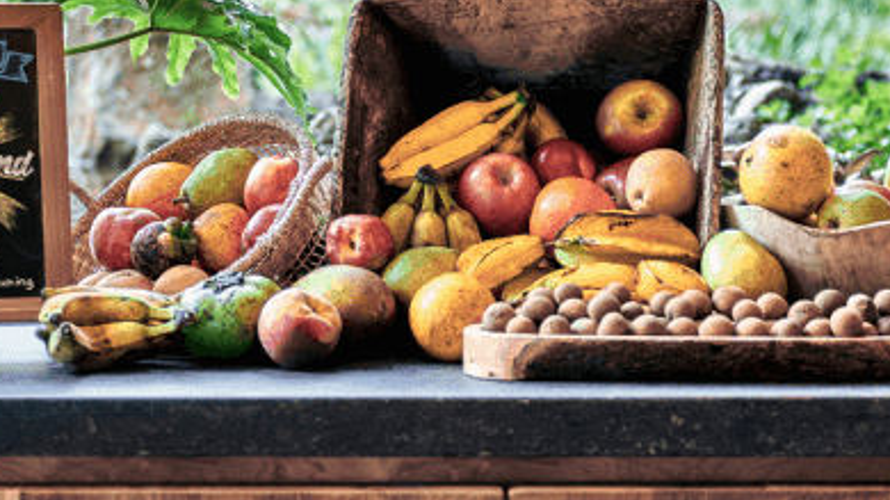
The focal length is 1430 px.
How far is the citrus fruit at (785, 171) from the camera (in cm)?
139.6
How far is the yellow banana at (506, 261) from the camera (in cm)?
141.0
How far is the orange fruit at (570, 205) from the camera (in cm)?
146.4
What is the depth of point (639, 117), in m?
1.563
